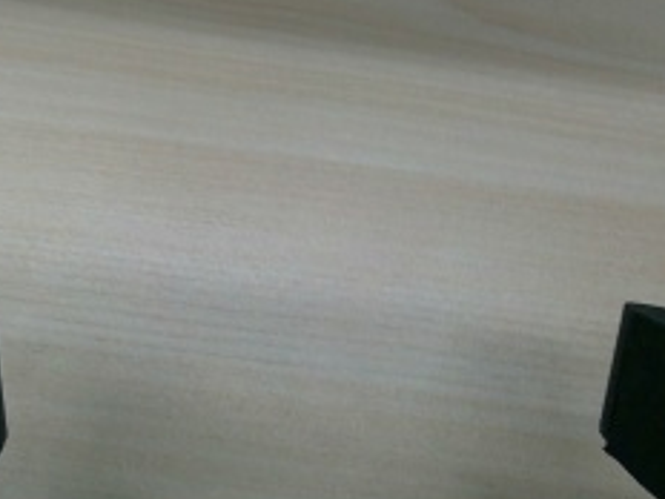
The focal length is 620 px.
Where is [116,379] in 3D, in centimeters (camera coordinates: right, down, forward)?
(-4.7, 2.8, 12.9)

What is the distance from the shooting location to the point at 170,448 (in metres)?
0.124

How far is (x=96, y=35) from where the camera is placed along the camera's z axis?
0.591ft

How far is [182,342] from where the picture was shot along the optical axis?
0.136m

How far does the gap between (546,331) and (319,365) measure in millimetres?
54

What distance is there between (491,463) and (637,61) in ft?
0.449

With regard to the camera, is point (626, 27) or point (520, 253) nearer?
point (520, 253)

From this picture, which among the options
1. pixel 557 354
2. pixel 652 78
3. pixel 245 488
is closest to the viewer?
pixel 245 488

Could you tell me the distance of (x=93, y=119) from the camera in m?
0.164

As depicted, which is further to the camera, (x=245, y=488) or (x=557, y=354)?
(x=557, y=354)

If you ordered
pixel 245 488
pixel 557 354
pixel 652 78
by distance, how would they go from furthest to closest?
pixel 652 78 → pixel 557 354 → pixel 245 488

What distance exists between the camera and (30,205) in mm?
148

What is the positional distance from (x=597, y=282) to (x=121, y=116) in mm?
130

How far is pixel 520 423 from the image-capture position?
5.51 inches

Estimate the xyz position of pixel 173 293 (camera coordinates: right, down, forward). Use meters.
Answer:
(-0.037, 0.010, 0.142)

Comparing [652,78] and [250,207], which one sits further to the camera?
[652,78]

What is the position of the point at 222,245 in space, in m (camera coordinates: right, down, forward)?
(-0.027, -0.001, 0.150)

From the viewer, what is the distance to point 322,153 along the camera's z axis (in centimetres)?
17.0

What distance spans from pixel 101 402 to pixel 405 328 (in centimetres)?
7.0

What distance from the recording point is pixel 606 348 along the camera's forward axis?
0.154 meters

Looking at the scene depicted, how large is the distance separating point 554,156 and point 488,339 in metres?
0.061

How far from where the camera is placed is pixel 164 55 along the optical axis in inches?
7.07

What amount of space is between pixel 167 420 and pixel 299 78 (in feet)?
0.344
